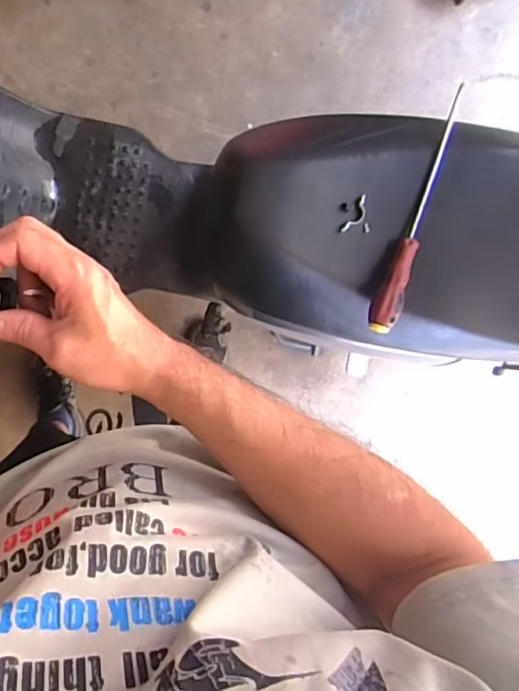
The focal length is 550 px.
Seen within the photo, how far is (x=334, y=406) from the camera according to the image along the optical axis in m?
1.660

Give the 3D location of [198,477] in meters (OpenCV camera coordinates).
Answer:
(-0.048, 0.098, 0.416)

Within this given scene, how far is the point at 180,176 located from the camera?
1115 millimetres

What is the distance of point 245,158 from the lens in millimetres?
683

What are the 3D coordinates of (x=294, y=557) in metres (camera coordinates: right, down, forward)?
(0.021, 0.141, 0.383)

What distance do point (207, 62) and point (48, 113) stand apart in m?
0.552

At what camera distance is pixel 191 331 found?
1.454 m

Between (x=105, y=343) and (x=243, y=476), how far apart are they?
0.133m

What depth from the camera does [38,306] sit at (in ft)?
1.192

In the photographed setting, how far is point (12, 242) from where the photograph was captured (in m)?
0.321

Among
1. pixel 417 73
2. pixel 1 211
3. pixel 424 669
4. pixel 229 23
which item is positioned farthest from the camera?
pixel 417 73

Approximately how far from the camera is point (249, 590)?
30.4cm

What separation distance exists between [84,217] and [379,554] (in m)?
0.919

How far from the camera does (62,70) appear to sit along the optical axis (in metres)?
1.318

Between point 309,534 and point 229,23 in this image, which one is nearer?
point 309,534

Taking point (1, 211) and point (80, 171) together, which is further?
point (80, 171)

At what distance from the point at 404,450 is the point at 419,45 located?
121.1 centimetres

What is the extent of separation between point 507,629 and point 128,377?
24.6 cm

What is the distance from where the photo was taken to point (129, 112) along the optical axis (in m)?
1.376

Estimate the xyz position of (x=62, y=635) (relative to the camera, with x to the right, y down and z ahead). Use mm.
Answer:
(-96, 139, 262)

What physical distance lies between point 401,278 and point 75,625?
0.534 m

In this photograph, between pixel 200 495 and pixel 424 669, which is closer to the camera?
pixel 424 669

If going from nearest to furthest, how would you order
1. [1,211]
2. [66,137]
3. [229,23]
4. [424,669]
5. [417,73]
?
[424,669], [1,211], [66,137], [229,23], [417,73]
